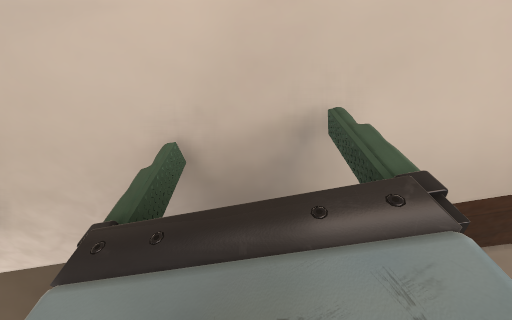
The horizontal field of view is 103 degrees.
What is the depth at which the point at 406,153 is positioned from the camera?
19.1 centimetres

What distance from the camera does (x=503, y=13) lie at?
130 millimetres

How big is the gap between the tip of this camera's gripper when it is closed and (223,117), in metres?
0.033

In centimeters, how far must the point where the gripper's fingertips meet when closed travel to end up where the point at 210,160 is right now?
5.8

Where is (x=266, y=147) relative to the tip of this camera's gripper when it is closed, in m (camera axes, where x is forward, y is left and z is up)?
(0.032, -0.013, -0.005)

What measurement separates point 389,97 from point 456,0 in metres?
0.063

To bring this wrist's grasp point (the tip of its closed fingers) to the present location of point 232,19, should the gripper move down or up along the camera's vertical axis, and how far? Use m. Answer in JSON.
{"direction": "up", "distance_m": 0.072}

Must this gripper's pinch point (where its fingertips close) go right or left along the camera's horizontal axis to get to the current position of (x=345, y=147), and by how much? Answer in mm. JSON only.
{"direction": "right", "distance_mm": 54}

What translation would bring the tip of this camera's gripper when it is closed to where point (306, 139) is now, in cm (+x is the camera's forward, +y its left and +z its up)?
(2.9, -4.8, 0.2)

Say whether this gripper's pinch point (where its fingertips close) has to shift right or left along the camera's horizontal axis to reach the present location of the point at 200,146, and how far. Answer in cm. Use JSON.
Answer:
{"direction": "left", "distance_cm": 4.6}

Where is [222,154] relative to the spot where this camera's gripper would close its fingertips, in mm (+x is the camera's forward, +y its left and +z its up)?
(36, 27, -11)

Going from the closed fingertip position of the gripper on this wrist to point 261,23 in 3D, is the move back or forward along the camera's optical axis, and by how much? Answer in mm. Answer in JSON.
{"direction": "back", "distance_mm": 21}

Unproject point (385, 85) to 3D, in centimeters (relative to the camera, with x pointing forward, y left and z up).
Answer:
(15.5, -9.8, 5.6)

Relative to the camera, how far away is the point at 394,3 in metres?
0.126

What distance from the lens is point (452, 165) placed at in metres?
0.201

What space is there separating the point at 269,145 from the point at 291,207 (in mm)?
124

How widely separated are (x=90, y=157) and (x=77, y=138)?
0.020 m

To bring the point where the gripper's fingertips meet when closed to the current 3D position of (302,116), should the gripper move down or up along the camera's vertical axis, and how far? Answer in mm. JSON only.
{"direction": "up", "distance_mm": 19}

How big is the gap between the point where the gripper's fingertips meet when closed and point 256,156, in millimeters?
40

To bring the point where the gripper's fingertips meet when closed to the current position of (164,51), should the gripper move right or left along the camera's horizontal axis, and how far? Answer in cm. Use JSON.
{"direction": "left", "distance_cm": 5.9}
